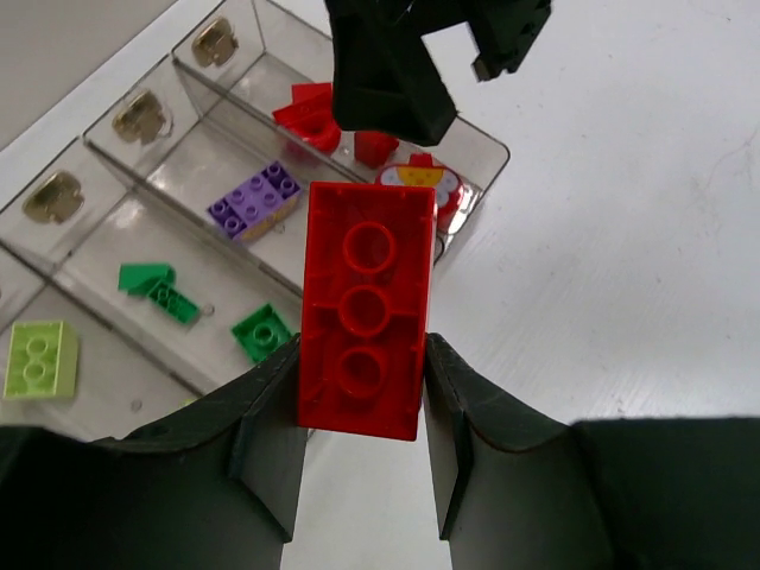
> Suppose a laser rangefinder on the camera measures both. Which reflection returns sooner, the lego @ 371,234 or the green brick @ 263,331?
the lego
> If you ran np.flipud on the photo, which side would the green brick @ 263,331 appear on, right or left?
left
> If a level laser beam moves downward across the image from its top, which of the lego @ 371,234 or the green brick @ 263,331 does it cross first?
the lego
